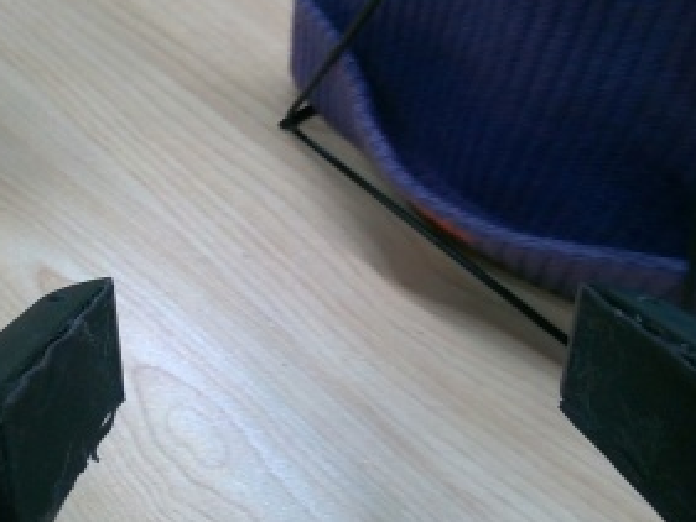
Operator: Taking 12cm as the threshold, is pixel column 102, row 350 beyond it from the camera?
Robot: no
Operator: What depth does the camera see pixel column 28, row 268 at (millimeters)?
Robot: approximately 191mm
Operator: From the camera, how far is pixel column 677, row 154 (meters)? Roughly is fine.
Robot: approximately 0.16m
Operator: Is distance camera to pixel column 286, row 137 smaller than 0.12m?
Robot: no
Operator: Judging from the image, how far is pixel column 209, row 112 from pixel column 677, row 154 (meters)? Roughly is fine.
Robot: approximately 0.19m
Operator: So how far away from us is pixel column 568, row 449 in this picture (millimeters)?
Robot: approximately 180mm
